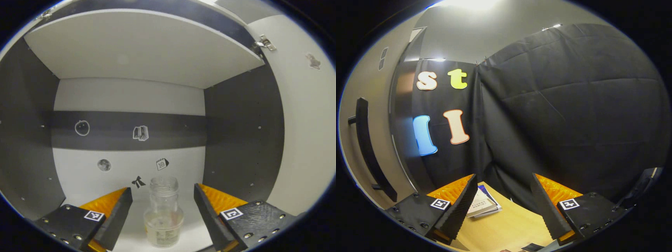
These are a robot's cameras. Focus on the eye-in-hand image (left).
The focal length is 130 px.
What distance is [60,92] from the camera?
258mm

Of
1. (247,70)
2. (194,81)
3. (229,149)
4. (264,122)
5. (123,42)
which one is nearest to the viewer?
(123,42)

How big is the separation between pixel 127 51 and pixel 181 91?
0.792ft

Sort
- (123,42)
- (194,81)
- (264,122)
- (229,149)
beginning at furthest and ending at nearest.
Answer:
(194,81)
(229,149)
(264,122)
(123,42)

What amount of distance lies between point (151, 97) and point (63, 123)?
283 millimetres

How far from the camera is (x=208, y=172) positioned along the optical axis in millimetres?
406

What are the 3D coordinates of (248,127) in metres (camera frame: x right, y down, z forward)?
(0.210, 0.004, 0.275)

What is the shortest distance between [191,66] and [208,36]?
0.12 meters

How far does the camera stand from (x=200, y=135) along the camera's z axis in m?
0.42

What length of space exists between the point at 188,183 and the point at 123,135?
11.72 inches

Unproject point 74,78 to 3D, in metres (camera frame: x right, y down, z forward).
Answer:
(-0.286, -0.167, 0.276)

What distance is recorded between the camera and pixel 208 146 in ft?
1.38

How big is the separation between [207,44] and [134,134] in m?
0.32

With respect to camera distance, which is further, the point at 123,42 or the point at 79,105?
the point at 79,105

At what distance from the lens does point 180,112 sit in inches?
15.75

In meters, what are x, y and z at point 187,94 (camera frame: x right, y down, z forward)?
(0.069, -0.125, 0.417)

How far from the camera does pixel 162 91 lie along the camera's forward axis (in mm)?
382

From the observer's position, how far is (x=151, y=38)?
0.574ft

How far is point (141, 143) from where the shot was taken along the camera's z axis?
1.143 feet

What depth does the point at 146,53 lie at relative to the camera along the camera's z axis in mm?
223

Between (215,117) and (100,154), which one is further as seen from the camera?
(215,117)

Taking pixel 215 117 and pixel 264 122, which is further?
pixel 215 117

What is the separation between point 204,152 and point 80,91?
1.543 feet
